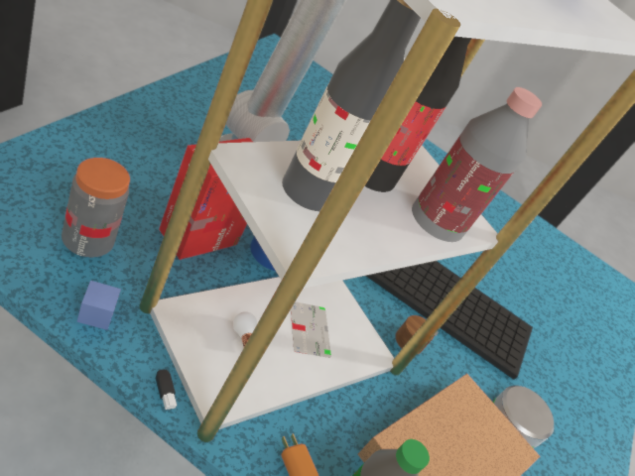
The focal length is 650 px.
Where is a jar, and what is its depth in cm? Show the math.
Pixel: (95, 206)
Opposite edges: (81, 255), (108, 159)
Span in the image = √((108 - 81)² + (255 - 159)²) = 100 px
Actual span ≈ 13.0 cm
Distance from the camera = focal length × actual span / span in the image = 650 × 13.0 / 100 = 84.5 cm
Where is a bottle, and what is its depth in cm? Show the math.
Pixel: (476, 168)
Opposite edges: (426, 231), (532, 94)
Span in the image = √((532 - 426)² + (231 - 94)²) = 173 px
Actual span ≈ 17.4 cm
Distance from the camera = focal length × actual span / span in the image = 650 × 17.4 / 173 = 65.4 cm
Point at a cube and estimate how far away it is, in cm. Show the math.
Pixel: (98, 304)
Opposite edges: (92, 325), (104, 285)
Span in the image = √((104 - 92)² + (325 - 285)²) = 42 px
Actual span ≈ 4.9 cm
Distance from the camera = focal length × actual span / span in the image = 650 × 4.9 / 42 = 75.8 cm
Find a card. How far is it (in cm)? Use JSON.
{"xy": [310, 330], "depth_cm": 88.4}
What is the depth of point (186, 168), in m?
0.834
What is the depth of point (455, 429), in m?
0.822
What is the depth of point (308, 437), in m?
0.781
